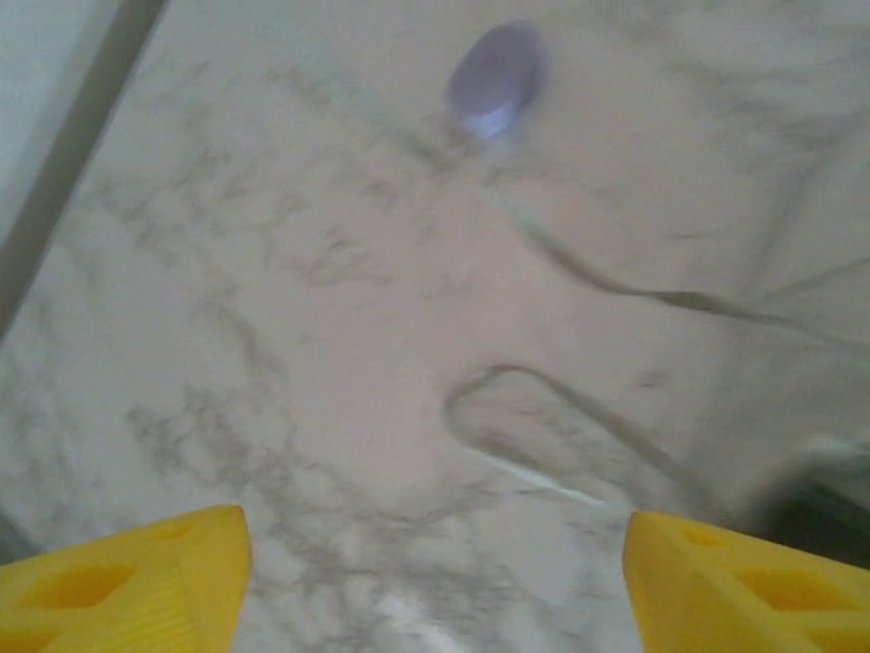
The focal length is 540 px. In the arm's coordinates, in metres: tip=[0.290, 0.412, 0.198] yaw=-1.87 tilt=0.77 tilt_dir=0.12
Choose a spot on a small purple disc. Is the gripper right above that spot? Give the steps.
Small purple disc: pixel (494, 75)
Where the gripper would land: (576, 498)
Gap right in the image ≈ -0.026 m
Gap up in the image ≈ 0.216 m
Image right, in the arm's axes = (cos(yaw), sin(yaw)) = (cos(-1.87), sin(-1.87)) = (-0.295, -0.956)
Image up, in the arm's axes = (-sin(yaw), cos(yaw)) = (0.956, -0.295)
Move = gap right × image right + gap up × image up = -0.026 × (-0.295, -0.956) + 0.216 × (0.956, -0.295) = (0.214, -0.039) m
Target = tip + move = (0.290, 0.412) + (0.214, -0.039) = (0.504, 0.373) m
Distance to move = √(0.214² + (-0.039)²) = 0.218 m
Lined up (within 0.02 m)? 0.218 ≥ 0.02, so no
